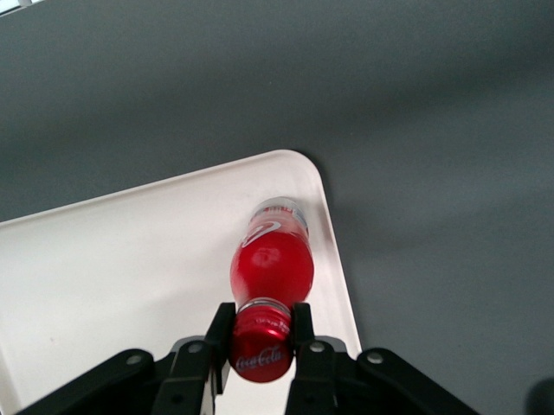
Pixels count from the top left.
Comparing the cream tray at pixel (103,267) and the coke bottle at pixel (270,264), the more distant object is the cream tray.
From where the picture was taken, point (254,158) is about 0.300 metres away.
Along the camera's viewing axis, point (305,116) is 0.297 metres out.
